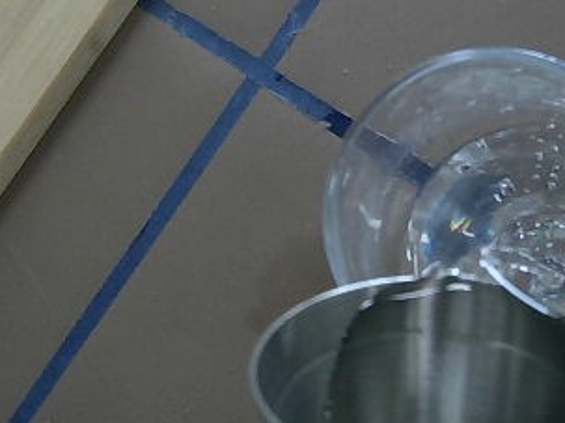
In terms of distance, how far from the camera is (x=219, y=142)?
416 millimetres

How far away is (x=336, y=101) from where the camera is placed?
39.6 centimetres

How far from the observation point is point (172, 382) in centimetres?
40.3

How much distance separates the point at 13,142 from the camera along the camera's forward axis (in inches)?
17.60

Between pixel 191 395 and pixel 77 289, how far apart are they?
0.08 m

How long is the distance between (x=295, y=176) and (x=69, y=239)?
12.2cm

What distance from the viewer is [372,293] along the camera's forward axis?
209 mm

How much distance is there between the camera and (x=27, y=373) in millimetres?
435

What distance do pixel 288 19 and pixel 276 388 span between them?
0.835ft

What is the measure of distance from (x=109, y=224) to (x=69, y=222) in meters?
0.02

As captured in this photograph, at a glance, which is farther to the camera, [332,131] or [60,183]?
[60,183]

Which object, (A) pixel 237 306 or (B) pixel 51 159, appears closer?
(A) pixel 237 306

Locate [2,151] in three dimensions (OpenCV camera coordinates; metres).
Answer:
(-0.139, -0.030, 0.447)

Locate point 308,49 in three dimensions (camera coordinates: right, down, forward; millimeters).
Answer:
(12, -77, 407)

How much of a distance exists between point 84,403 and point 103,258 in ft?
0.22

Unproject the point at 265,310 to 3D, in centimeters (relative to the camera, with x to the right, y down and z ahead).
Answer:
(-0.7, 4.4, 39.1)

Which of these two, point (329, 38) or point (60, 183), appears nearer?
point (329, 38)

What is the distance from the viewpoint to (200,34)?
433mm

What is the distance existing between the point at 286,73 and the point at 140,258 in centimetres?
11.2

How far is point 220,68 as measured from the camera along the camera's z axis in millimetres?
424

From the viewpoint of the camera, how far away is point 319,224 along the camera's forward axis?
15.25 inches
